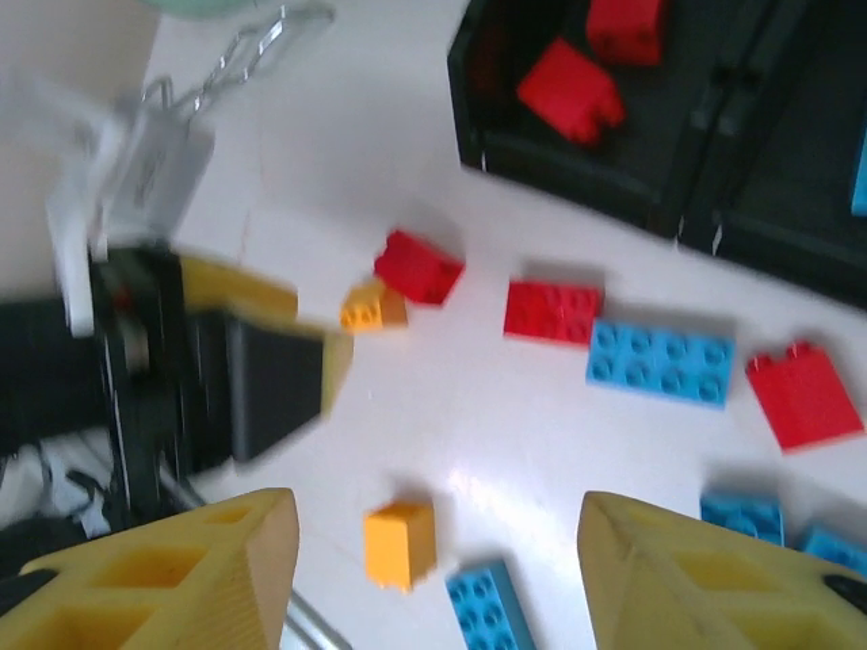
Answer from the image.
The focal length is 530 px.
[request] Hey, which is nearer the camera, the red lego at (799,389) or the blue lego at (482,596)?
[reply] The red lego is nearer the lens.
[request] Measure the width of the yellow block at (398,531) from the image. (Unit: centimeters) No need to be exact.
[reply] About 4 cm across.
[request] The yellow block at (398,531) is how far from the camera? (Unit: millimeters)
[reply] Estimated at 308 mm.
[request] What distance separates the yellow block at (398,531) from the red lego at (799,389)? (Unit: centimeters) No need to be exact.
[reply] Roughly 22 cm in a straight line.
